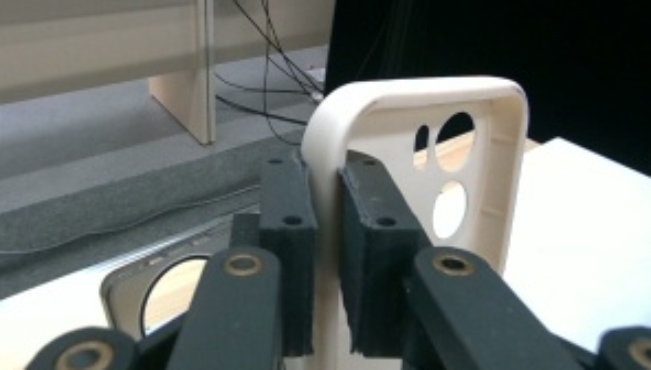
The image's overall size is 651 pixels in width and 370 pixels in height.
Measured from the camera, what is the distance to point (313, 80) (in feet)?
6.686

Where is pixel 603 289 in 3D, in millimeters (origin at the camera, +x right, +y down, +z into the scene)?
(249, 93, 460)

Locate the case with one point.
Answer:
(427, 179)

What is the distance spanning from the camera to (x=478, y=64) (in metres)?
1.378

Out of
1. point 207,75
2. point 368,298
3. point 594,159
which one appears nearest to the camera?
point 368,298

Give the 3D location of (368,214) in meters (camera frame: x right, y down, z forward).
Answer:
(0.007, 0.005, 0.083)

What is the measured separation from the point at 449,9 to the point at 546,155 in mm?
878

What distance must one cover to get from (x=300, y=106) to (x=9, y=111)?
4.176 feet

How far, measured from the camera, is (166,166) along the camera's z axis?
1.711 meters

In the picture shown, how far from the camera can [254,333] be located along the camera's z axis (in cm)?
5.8

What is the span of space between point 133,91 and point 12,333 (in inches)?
79.27

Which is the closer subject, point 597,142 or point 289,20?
point 597,142

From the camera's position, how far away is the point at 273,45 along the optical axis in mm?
1760

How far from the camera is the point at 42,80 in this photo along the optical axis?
1.362 metres

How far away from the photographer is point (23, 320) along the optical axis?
38.0cm

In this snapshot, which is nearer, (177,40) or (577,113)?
(577,113)

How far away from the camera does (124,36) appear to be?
4.728ft

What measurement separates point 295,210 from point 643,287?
1.601ft
